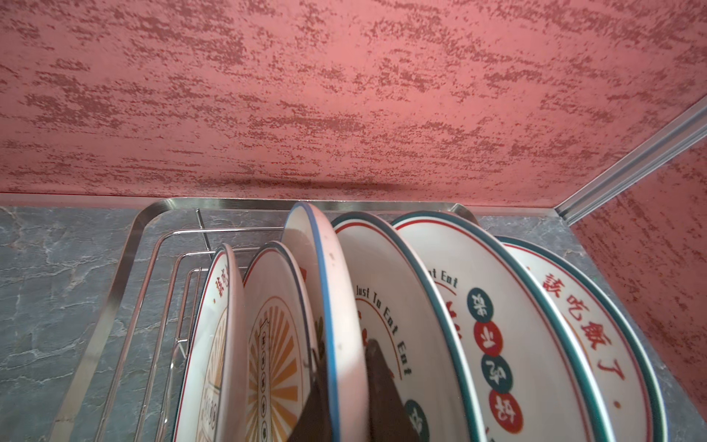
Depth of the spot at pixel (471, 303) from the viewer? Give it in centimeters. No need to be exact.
15 centimeters
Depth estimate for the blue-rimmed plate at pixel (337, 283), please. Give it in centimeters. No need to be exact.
8 centimeters
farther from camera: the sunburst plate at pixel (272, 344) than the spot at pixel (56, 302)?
nope
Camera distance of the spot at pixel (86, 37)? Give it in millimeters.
191 millimeters
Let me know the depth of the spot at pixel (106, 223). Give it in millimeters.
287 millimeters
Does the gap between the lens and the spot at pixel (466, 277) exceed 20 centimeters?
nope
